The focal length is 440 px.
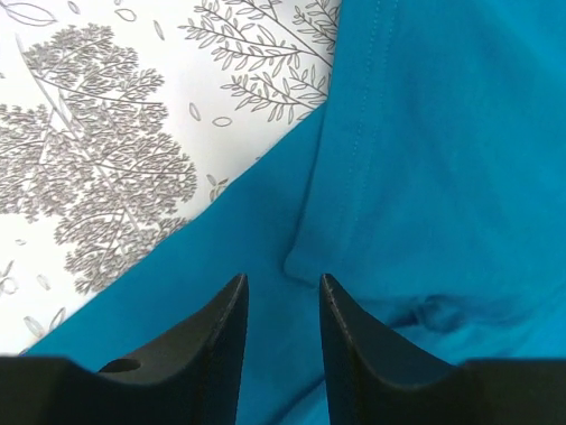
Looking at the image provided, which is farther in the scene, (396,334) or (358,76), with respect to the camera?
(358,76)

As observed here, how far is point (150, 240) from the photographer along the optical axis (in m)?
0.186

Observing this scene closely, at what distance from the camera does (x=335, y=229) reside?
0.177 m

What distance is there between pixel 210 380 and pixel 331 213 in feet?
0.358

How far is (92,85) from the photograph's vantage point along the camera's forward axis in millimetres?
185

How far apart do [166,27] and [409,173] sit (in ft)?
0.383

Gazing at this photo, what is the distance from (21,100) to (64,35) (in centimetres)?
3.3

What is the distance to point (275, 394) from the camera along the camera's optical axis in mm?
178

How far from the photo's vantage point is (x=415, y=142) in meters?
0.177

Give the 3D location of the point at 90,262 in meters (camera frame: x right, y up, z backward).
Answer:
(-0.082, -0.021, -0.186)

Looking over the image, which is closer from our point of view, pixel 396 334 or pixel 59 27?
pixel 396 334

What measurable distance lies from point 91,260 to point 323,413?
0.116 meters

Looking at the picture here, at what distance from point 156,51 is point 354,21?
0.082 metres

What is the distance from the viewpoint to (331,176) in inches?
7.00

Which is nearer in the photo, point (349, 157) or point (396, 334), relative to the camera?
point (396, 334)

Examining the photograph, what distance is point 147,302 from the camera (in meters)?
0.180

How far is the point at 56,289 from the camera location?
7.34 inches

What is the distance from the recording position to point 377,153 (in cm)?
17.7

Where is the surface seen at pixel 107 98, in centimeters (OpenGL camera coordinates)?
(-7.4, 4.8, -18.5)

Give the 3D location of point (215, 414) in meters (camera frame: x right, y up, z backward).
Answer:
(-0.013, -0.038, -0.082)

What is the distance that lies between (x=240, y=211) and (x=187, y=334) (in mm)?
91
